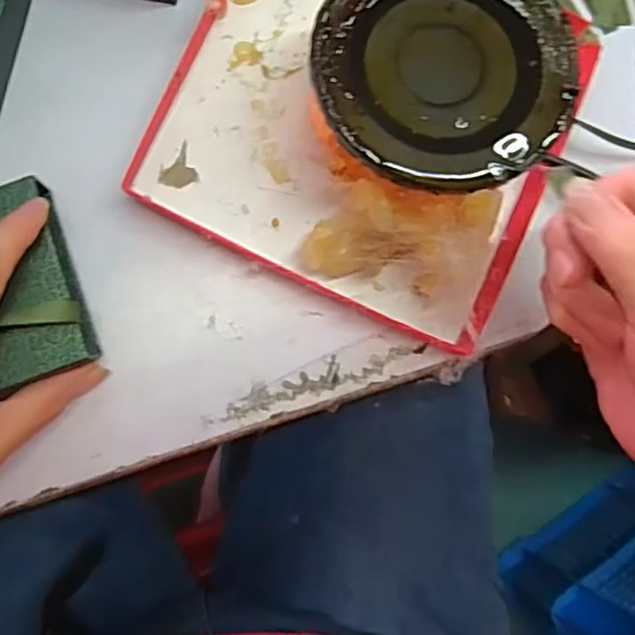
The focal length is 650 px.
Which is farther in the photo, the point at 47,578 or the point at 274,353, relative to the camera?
the point at 47,578

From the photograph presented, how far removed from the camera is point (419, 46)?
0.941 feet

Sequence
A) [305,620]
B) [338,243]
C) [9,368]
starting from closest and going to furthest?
[9,368]
[338,243]
[305,620]

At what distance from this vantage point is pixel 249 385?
13.50 inches

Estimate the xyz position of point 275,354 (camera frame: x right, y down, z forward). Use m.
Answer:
(-0.023, 0.017, 0.346)

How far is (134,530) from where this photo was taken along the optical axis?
1.598ft

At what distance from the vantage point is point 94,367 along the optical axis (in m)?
0.31

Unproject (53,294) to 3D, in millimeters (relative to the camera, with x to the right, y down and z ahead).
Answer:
(-121, -10, 290)

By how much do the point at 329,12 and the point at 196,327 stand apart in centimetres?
16.8

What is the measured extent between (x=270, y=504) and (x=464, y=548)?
12.7cm

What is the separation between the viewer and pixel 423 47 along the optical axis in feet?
0.94

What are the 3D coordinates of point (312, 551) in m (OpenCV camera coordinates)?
(-0.007, 0.146, 0.468)

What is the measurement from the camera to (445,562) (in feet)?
1.55

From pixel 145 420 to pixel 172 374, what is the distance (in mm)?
25

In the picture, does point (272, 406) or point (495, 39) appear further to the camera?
point (272, 406)

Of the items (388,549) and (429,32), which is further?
(388,549)

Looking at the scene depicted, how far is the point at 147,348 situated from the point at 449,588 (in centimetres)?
26.1

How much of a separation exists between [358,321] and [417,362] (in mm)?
36

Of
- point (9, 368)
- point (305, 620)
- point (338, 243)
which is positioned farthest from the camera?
point (305, 620)

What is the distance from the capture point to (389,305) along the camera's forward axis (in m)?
0.36

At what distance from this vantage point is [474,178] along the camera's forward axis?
0.940ft

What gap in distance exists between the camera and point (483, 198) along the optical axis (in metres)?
0.33

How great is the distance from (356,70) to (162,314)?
0.512ft
